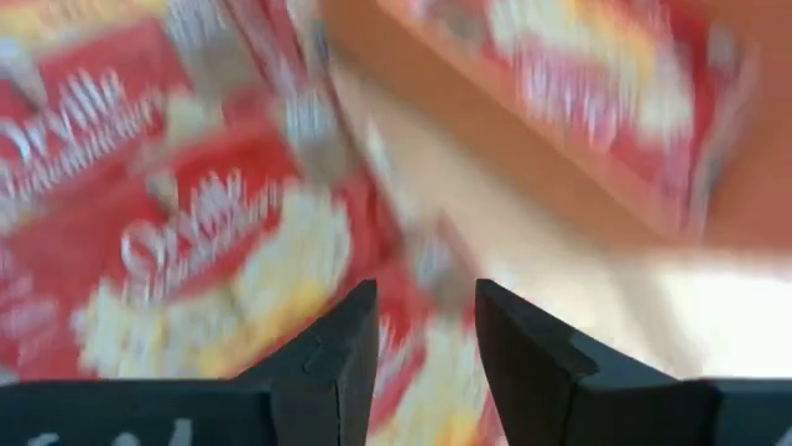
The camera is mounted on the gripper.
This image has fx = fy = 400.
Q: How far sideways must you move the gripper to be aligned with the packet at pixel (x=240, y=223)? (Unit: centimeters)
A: left by 7.5 centimeters
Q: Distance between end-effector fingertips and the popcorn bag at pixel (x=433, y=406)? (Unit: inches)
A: about 3.8 inches
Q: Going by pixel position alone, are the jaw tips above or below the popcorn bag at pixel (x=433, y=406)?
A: above
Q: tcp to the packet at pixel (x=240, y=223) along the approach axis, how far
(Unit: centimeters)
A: about 6.2 centimeters
